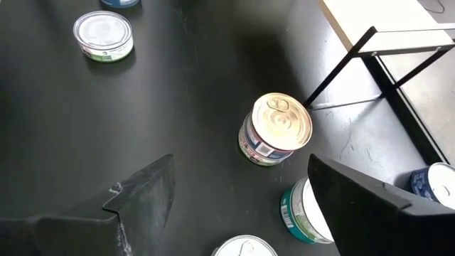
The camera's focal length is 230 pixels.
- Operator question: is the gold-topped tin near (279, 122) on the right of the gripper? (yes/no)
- yes
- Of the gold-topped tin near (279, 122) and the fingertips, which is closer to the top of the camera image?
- the gold-topped tin near (279, 122)
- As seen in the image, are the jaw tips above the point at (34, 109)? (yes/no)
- no
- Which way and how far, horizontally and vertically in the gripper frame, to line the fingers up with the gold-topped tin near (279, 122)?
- 59 mm to the right and 48 mm down
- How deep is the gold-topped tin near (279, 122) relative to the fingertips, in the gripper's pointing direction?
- 197 mm
